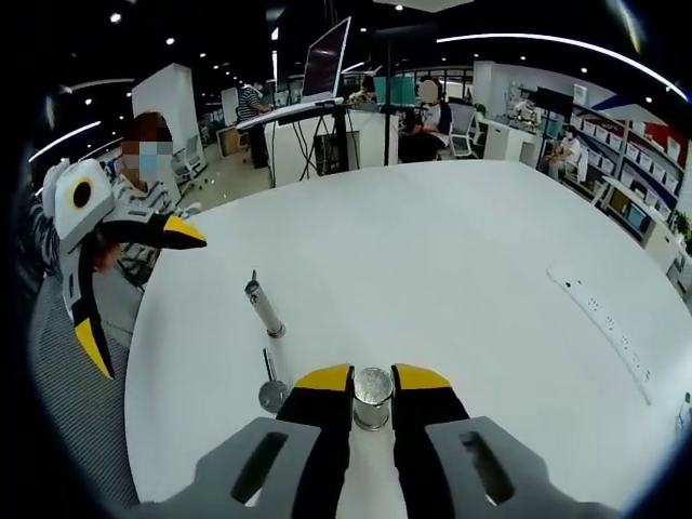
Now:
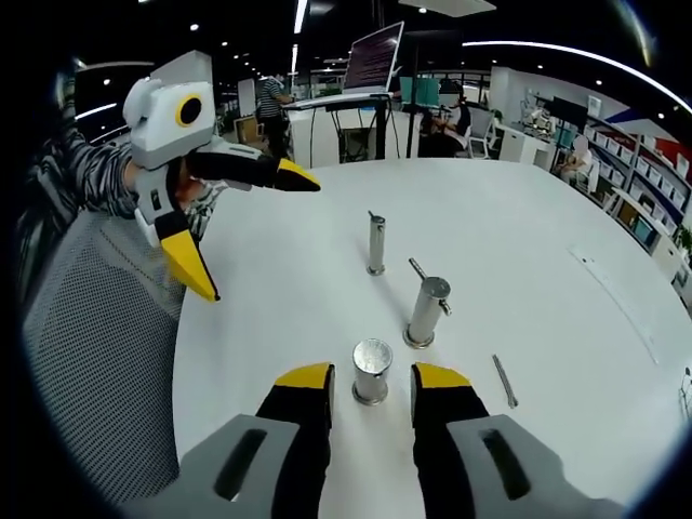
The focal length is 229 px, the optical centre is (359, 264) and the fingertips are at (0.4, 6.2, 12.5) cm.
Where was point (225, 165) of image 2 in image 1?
[127, 231]
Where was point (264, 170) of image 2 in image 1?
[155, 232]
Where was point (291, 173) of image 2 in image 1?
[176, 233]
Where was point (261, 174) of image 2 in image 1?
[154, 236]
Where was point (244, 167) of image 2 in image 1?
[140, 230]
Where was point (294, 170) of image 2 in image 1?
[178, 229]
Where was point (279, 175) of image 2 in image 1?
[168, 236]
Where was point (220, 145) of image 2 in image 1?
[120, 211]
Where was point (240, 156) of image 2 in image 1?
[134, 220]
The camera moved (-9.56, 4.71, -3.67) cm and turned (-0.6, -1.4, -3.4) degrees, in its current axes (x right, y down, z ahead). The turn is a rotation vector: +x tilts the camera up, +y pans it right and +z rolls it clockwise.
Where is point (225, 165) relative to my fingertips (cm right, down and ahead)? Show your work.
Same point in image 1: (127, 231)
Lens distortion: too large to triangulate
Depth ≈ 17.7 cm
Right of the camera ≈ -12.8 cm
Down from the camera ≈ -9.4 cm
From the fingertips = (right, down, depth) - fingertips = (-12.8, -9.4, 17.7) - (0.4, 6.2, 12.5) = (-13.2, -15.6, 5.2) cm
Between the fingers? no
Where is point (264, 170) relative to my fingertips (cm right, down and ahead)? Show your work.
Same point in image 1: (155, 232)
Lens distortion: too large to triangulate
Depth ≈ 19.0 cm
Right of the camera ≈ -9.0 cm
Down from the camera ≈ -8.9 cm
From the fingertips = (right, down, depth) - fingertips = (-9.0, -8.9, 19.0) - (0.4, 6.2, 12.5) = (-9.4, -15.1, 6.5) cm
Between the fingers? no
